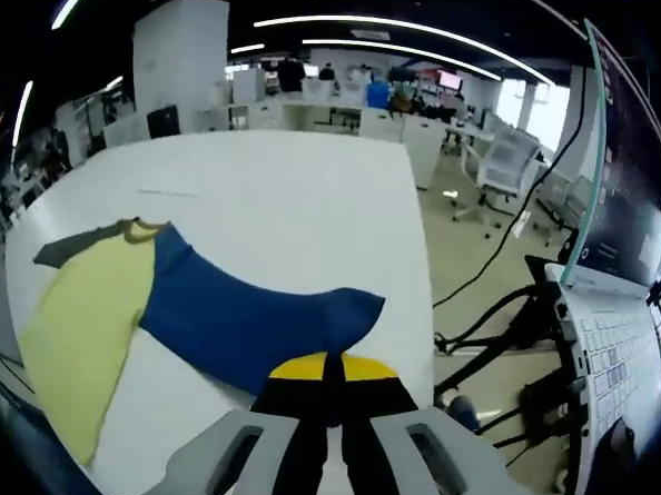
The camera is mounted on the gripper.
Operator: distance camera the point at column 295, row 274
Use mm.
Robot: Roughly 314mm.
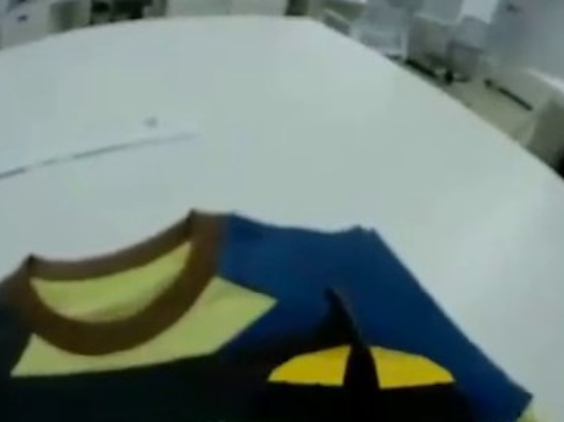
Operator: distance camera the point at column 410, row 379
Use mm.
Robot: Roughly 79mm.
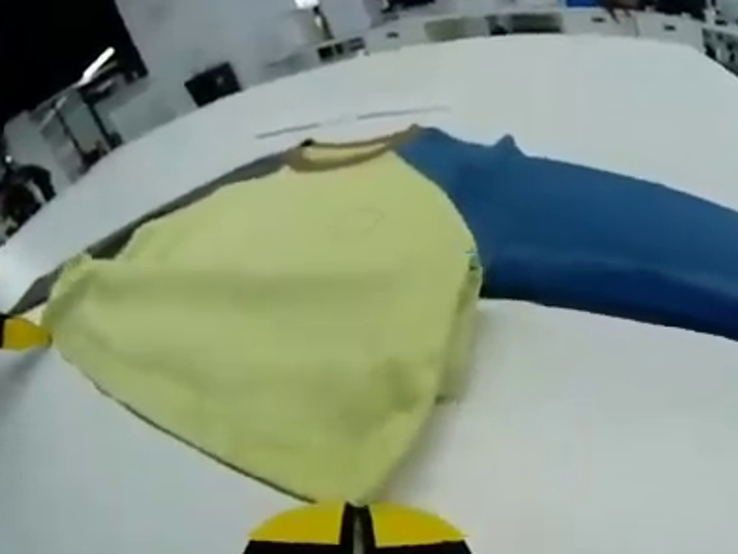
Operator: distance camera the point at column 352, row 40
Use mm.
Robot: Roughly 2232mm.
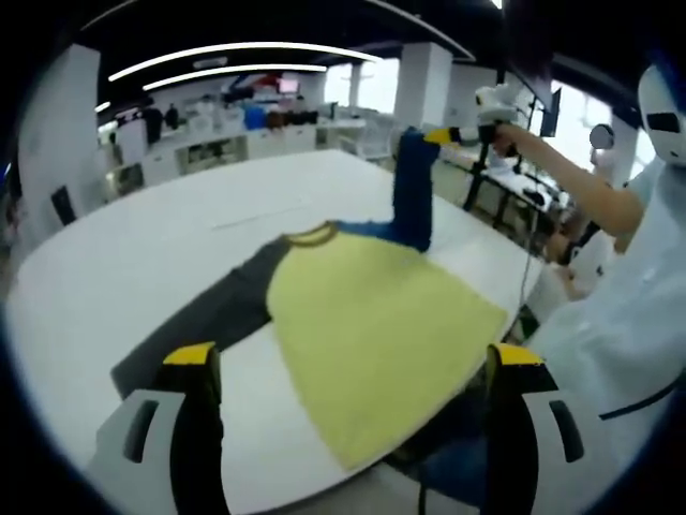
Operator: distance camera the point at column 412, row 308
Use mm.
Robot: Roughly 366mm.
